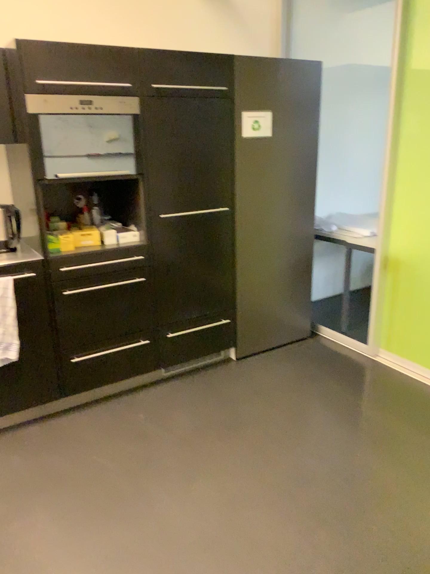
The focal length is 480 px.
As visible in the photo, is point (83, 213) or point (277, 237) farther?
point (277, 237)

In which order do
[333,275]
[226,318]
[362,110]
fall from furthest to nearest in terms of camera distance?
[333,275] → [362,110] → [226,318]

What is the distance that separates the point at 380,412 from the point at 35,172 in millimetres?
2172

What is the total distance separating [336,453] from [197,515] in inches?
29.6

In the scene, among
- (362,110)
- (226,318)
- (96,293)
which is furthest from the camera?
(362,110)

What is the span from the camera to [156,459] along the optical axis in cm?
225

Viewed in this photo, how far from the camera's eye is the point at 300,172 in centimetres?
314

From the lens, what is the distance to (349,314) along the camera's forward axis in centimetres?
437

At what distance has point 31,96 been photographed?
2164mm

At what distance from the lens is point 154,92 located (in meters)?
2.47

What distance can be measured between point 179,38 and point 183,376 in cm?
219

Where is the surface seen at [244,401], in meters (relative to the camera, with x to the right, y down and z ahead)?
(0.17, 0.69, 2.73)

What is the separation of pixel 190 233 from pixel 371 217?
2.05 m

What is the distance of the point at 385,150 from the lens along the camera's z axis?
2854mm

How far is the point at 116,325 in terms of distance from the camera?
2680 millimetres

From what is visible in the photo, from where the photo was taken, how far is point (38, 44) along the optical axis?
213cm

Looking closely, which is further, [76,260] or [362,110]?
[362,110]

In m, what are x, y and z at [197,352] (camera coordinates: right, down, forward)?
(-0.11, 0.46, 3.05)

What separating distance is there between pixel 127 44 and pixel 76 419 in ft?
7.29

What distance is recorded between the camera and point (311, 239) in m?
3.54

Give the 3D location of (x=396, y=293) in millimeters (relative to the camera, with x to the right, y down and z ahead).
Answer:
(1172, 84, 3053)

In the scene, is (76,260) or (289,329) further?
(289,329)

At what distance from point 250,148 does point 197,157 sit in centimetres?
38
